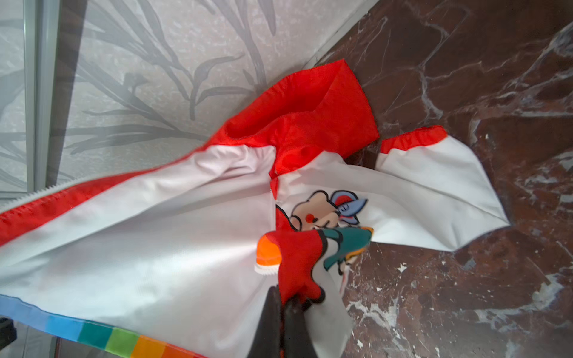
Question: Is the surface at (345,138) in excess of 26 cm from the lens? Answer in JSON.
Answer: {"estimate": true}

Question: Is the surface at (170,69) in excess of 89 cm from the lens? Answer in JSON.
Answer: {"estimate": false}

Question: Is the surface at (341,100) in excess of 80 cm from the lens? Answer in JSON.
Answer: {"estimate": false}

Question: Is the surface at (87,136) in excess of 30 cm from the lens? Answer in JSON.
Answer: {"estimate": true}

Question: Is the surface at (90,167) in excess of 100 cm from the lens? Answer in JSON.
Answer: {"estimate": false}

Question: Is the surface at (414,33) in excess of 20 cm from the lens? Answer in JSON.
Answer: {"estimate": true}

